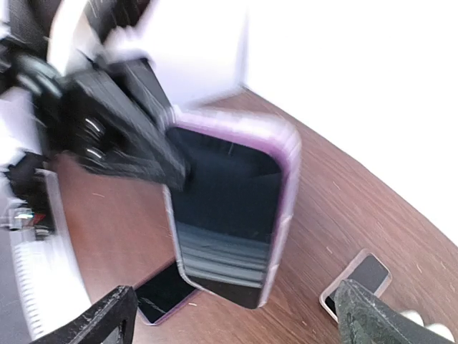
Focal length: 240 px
To grab the purple-edged phone at (162, 294), do I steer left or right?
Answer: Left
what is distance of the purple-edged phone at (162, 294) to the camera
[millimeters]
Answer: Roughly 347 mm
